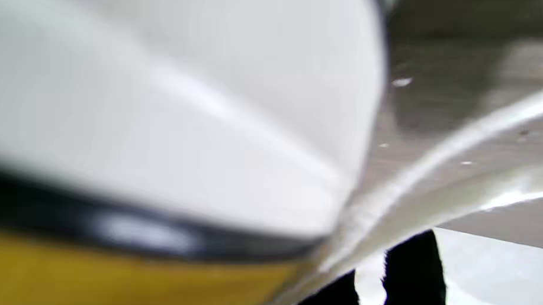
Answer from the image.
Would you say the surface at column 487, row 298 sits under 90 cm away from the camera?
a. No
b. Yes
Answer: b
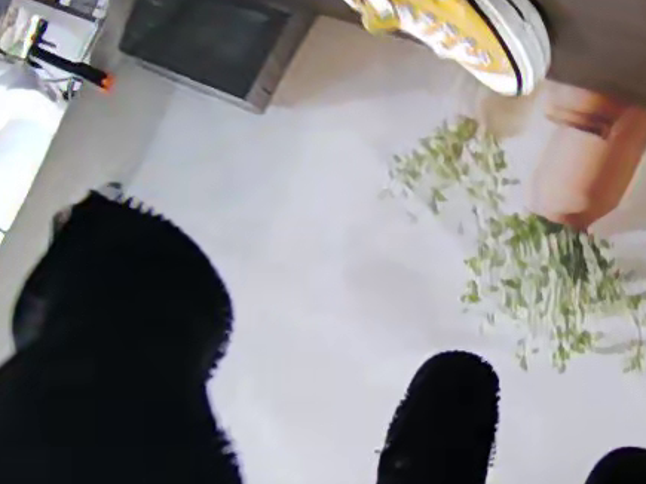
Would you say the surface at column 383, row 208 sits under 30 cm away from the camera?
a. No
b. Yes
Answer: a
